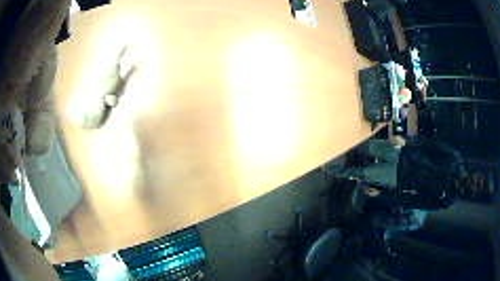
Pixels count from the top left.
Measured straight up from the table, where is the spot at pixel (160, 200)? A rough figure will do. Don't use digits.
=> zero centimetres
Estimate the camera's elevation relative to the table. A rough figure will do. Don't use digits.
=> thirty-nine centimetres
